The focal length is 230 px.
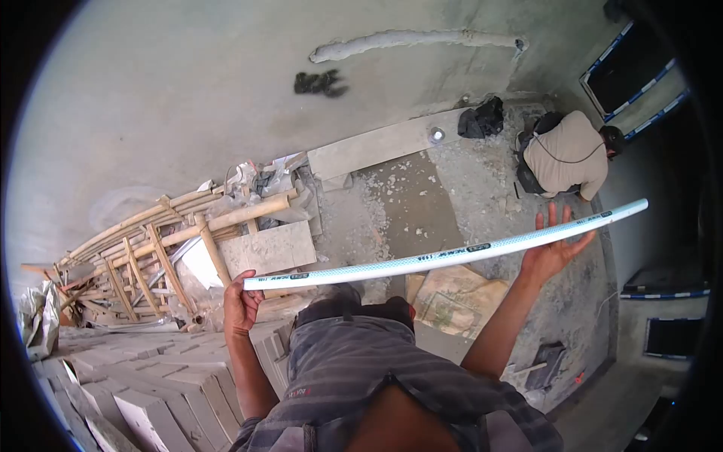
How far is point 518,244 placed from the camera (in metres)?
0.308

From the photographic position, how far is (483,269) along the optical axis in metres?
1.243

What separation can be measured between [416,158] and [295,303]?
3.809ft

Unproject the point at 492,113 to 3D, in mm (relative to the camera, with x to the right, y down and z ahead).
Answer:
(830, -742, 1173)

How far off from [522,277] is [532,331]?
4.171 feet

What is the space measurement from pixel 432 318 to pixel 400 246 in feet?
1.559

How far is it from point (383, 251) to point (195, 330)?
4.546 feet

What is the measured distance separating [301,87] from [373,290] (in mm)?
1176

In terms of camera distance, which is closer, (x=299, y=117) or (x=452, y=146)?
(x=299, y=117)

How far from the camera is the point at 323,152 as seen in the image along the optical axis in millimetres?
1363

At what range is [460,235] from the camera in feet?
4.277

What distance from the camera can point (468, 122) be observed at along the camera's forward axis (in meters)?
1.243

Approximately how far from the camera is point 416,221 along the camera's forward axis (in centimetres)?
138.5

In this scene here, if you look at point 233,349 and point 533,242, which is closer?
point 533,242

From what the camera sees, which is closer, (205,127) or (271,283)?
(271,283)

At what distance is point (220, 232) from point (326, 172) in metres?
0.721

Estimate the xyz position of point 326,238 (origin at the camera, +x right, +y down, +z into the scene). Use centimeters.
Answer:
(-22.3, 5.2, 146.1)

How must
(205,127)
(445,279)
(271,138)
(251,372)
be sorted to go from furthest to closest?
1. (445,279)
2. (271,138)
3. (205,127)
4. (251,372)

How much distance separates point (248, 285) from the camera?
43.5 centimetres

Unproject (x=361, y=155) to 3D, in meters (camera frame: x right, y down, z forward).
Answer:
(-0.002, -0.452, 1.369)

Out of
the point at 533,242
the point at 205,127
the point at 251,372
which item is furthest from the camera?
the point at 205,127

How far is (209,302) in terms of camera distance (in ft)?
3.915

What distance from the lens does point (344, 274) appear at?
0.379 metres
